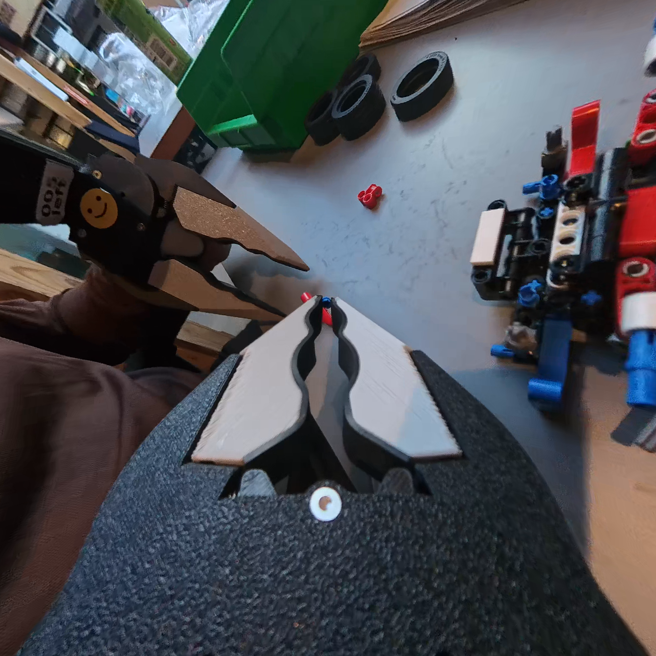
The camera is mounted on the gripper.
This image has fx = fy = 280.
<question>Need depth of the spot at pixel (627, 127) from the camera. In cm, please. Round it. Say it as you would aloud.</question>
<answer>Twelve centimetres.</answer>
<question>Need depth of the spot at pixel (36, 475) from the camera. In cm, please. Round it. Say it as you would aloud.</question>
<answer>Seventeen centimetres.</answer>
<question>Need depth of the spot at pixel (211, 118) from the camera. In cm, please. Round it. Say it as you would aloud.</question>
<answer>Forty centimetres.</answer>
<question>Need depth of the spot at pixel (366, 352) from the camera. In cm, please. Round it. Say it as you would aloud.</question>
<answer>Ten centimetres.</answer>
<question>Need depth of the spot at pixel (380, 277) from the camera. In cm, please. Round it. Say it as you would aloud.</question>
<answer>Seventeen centimetres.</answer>
